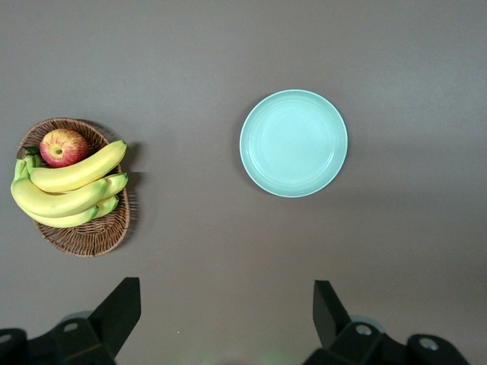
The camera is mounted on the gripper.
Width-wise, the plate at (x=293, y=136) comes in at 19.7 cm.
